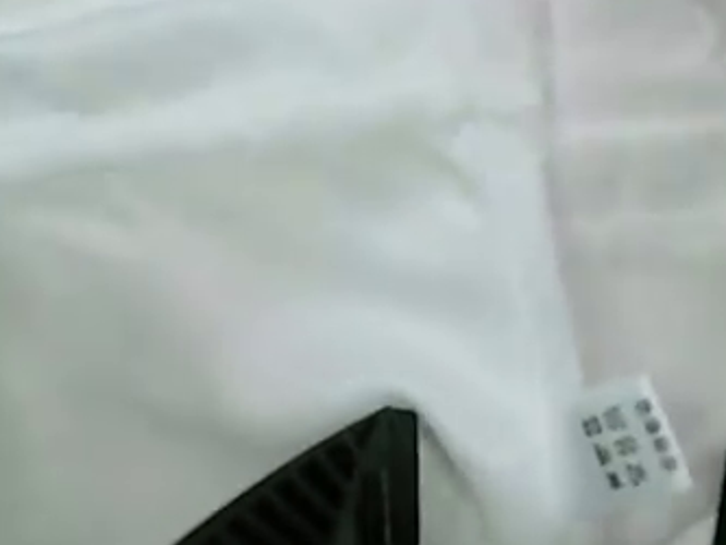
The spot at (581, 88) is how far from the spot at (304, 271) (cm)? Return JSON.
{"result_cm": 5.2}
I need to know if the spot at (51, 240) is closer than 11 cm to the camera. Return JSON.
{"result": false}
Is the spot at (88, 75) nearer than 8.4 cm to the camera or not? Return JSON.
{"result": false}
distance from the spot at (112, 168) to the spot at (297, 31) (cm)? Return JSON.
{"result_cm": 3.6}
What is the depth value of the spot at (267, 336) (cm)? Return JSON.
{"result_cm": 16.3}
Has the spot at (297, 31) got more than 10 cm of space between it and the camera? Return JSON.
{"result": true}
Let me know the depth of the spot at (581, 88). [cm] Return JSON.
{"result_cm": 14.3}
